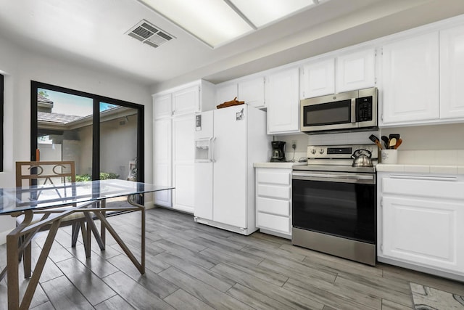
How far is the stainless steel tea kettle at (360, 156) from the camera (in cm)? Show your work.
Edge pixels: (351, 157), (371, 157)
Real size ≈ 22.1 cm
Apparent size = 371 - 351 = 20 px
Focal length ≈ 210 px
Distance from the camera = focal length * real size / apparent size = 210 * 22.1 / 20 = 232.1 cm
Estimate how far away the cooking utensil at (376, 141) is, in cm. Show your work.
Edge pixels: (369, 135), (382, 148)
Real size ≈ 19.7 cm
Apparent size = sqrt((382 - 369)^2 + (148 - 135)^2) = 18 px
Distance from the camera = focal length * real size / apparent size = 210 * 19.7 / 18 = 229.8 cm
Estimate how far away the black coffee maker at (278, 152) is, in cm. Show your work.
Edge pixels: (278, 140), (278, 161)
Real size ≈ 30.1 cm
Apparent size = 161 - 140 = 21 px
Distance from the camera = focal length * real size / apparent size = 210 * 30.1 / 21 = 301.0 cm
